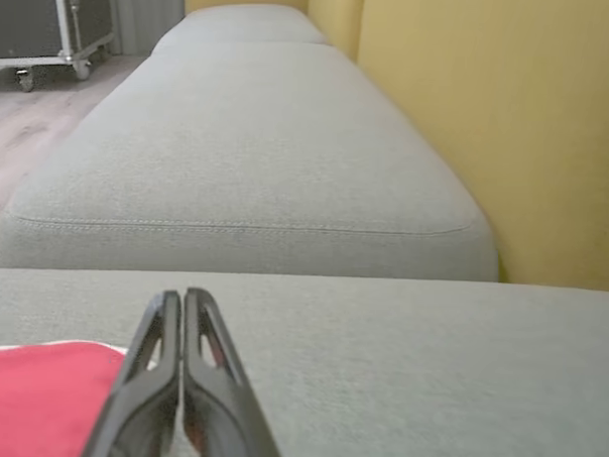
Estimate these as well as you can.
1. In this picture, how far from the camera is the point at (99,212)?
50.0 cm
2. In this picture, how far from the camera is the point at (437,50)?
85.5 cm
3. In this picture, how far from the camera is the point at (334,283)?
38.0 cm
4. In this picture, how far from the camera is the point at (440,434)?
24.0 cm
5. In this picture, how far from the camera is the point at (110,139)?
63.0 cm
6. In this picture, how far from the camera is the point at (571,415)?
26.8 cm
